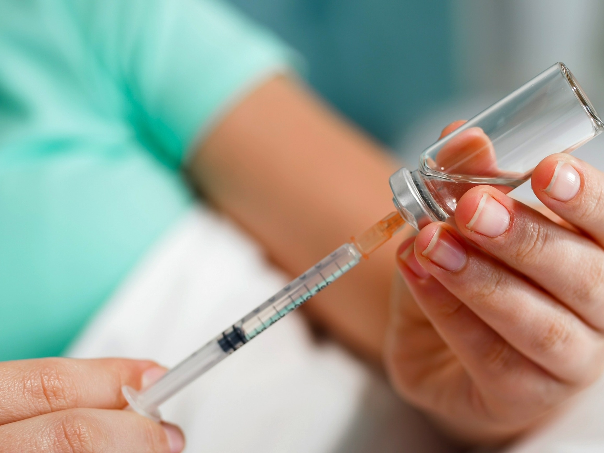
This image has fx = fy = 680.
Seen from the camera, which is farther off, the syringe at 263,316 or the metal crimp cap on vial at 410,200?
The syringe
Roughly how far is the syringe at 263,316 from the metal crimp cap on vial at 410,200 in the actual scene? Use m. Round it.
Around 0.07 m
